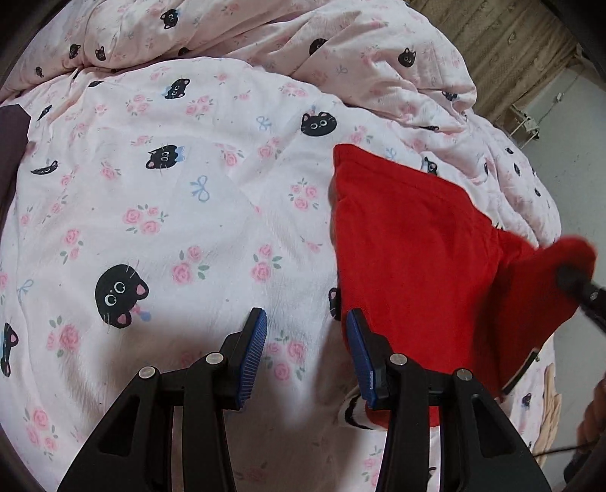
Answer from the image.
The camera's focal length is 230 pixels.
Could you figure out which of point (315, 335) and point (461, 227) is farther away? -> point (461, 227)
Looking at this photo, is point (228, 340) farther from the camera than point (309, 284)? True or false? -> false
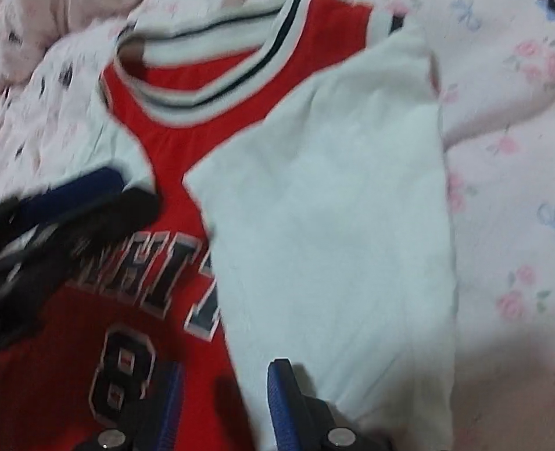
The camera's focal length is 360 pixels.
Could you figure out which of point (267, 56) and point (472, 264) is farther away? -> point (267, 56)
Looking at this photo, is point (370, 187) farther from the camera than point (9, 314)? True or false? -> true
